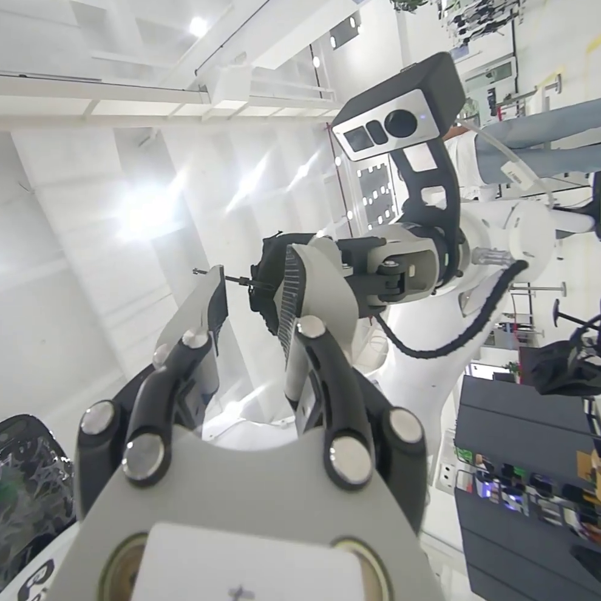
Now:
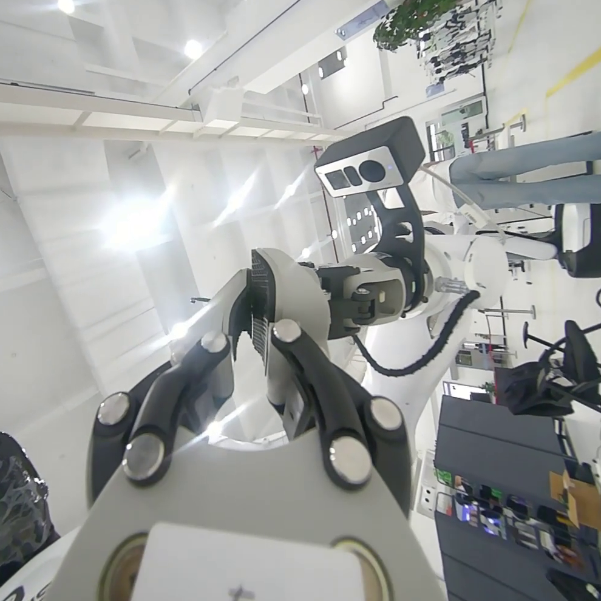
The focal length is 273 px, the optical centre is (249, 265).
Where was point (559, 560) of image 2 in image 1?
[584, 537]
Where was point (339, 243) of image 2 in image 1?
[355, 223]
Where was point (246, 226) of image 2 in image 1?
[259, 210]
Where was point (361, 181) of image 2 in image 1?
[387, 137]
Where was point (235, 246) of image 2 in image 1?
[248, 230]
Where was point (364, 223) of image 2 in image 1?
[381, 202]
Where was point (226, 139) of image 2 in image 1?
[235, 120]
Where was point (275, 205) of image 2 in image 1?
[287, 187]
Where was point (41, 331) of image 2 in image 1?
[66, 318]
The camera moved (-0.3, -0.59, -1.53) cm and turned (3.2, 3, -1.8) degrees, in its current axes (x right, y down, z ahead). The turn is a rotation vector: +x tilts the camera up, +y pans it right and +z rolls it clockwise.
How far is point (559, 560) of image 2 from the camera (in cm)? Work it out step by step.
Same point in image 1: (584, 537)
Lens distortion: too large to triangulate
Depth ~ 280.9 cm
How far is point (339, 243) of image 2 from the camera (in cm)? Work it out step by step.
Same point in image 1: (355, 223)
Lens distortion: small
Without the rotation = (355, 223) rotated by (-3.2, -3, 1.8) degrees = (339, 242)
Shift in y = 242 - 243 = -1 px, too small to triangulate
Depth ~ 715.4 cm
